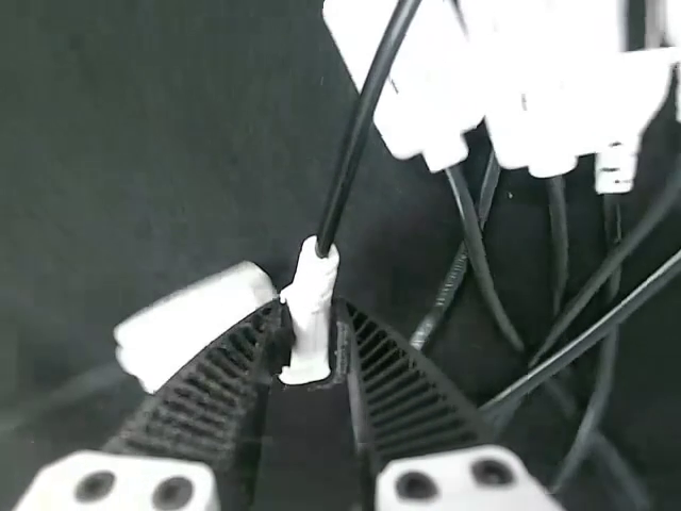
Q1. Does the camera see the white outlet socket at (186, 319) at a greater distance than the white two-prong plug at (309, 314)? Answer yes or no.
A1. yes

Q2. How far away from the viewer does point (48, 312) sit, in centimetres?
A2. about 18.6 cm

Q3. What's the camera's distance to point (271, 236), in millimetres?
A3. about 164 mm

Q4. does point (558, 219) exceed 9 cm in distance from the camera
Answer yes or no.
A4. yes

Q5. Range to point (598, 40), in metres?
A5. about 0.114 m

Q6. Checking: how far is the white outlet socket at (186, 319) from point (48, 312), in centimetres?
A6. about 6.8 cm

